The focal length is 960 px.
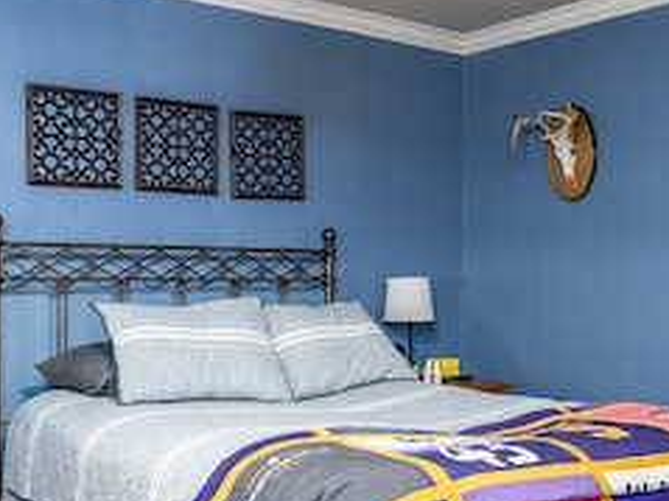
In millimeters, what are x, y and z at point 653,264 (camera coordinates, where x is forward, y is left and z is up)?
(4179, -1380, -66)

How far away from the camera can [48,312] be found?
145 inches

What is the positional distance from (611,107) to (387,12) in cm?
113

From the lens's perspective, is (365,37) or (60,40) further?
(365,37)

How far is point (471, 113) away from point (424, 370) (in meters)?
1.45

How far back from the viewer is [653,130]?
13.8ft

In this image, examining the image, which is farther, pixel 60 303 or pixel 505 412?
pixel 60 303

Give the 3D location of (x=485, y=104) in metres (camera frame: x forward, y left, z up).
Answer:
(5.00, -0.77, 0.74)

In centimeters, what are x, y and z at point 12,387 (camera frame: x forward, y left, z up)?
(356, 121, -52)

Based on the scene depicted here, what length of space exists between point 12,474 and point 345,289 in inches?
73.0

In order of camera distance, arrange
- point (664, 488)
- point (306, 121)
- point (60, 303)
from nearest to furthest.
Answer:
point (664, 488), point (60, 303), point (306, 121)

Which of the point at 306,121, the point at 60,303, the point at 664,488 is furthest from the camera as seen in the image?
the point at 306,121

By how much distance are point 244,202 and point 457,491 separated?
8.10 feet

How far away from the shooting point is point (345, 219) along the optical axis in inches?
182

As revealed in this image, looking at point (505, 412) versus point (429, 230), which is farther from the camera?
point (429, 230)

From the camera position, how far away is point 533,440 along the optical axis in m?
2.40

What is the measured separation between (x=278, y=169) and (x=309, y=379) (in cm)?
121

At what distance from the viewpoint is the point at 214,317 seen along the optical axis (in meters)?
3.52

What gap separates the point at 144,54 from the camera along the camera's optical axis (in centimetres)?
398

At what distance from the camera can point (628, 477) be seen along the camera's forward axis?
231 centimetres

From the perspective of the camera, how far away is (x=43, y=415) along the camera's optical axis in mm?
3163

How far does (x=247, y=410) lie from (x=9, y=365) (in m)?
1.06

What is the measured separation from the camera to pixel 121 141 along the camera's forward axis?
3.89 m
